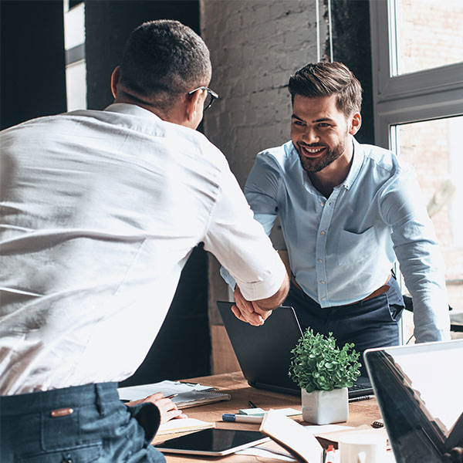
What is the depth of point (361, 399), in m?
1.654
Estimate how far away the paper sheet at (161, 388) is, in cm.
184.2
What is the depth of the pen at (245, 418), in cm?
149.5
